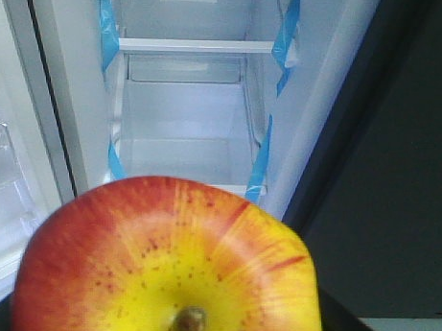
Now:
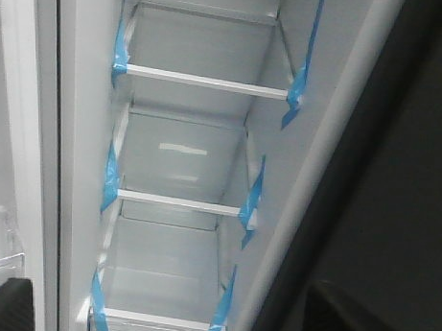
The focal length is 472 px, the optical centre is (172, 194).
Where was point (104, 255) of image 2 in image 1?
[116, 126]
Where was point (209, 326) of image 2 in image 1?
[246, 188]
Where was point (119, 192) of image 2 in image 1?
[120, 41]
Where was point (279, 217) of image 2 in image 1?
[330, 39]
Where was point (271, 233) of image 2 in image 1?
[319, 64]
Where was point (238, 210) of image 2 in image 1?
[271, 44]
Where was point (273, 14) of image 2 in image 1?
out of view
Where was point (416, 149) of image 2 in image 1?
out of view
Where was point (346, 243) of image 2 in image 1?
[429, 56]
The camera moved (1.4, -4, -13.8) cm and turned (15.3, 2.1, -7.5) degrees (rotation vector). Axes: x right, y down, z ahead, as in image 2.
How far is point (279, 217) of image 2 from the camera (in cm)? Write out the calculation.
Same point in image 1: (330, 39)
Lens distortion: small
Corrected for the turn = (330, 39) rotated by (-15.3, -2.1, 7.5) degrees = (314, 190)
Shift in x = 314 - 279 = 35 px
Pixels from centre = 314 - 172 = 142 px
Depth = (focal length · move right - pixels from centre · move ahead) / shift = (472 · 1.4 - 142 · (-13.8)) / 35 = (660.8 - (-1959.6)) / 35 = 2620.4 / 35 = 74.9 cm
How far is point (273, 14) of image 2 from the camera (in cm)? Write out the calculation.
Same point in image 1: out of view, so can't triangulate
Depth by eye ≈ 99.9 cm
